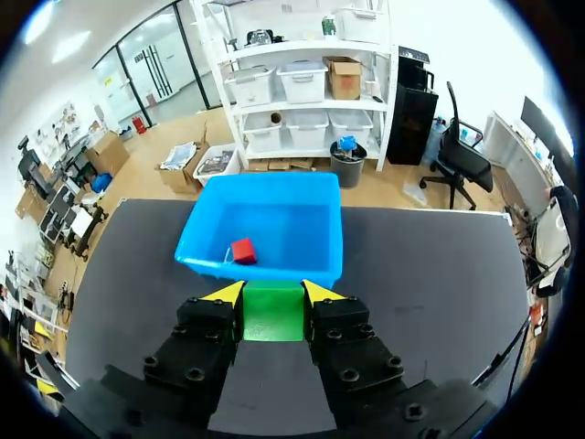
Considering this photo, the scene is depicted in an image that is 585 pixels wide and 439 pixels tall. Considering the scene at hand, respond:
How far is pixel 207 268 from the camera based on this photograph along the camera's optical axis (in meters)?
0.237

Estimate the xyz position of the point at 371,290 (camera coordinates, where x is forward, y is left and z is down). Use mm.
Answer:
(239, -127, 109)

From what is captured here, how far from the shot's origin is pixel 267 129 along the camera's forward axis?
1.269 m

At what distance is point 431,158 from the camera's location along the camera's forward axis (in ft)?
4.242

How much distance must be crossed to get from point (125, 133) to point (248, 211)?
4.344m

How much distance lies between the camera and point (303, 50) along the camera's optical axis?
1101mm

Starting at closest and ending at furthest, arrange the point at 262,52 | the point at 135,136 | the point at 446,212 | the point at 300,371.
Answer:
the point at 300,371, the point at 446,212, the point at 262,52, the point at 135,136

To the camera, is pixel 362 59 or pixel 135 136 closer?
pixel 362 59

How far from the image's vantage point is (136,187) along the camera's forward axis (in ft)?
5.809

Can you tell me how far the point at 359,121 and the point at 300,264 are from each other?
1351 millimetres

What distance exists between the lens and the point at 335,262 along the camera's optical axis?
0.202 m

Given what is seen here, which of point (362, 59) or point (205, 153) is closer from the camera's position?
point (362, 59)

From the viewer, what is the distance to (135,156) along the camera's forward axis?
2.290 metres

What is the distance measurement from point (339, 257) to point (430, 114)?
1.495 meters

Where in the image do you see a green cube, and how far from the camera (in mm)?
(272,312), 93 mm

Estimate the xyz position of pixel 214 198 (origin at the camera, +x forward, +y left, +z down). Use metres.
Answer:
(0.346, 0.126, -0.029)

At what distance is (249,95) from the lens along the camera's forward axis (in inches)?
41.68

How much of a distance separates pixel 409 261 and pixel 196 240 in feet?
1.132
